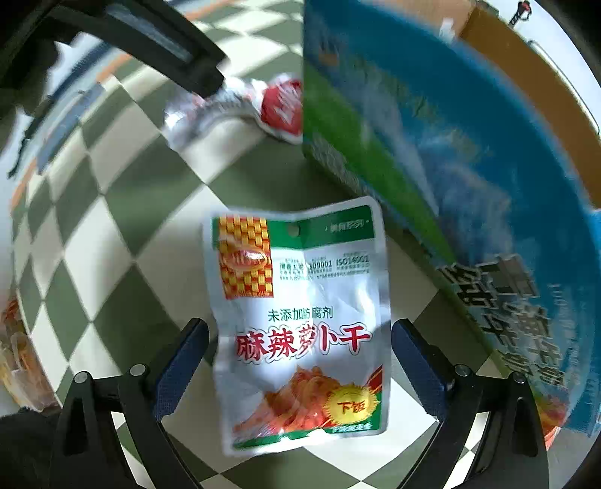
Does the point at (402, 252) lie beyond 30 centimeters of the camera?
No.

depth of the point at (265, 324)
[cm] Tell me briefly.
The depth of the point at (265, 324) is 10.0 centimeters.

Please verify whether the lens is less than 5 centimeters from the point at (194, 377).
No.

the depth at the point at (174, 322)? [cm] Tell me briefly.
The point at (174, 322) appears at a camera distance of 10.6 centimeters.

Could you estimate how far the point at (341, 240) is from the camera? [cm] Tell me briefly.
Seen from the camera, the point at (341, 240) lies at a depth of 9.8 centimeters.

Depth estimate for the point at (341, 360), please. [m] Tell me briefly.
The camera sees the point at (341, 360) at a depth of 0.096 meters.

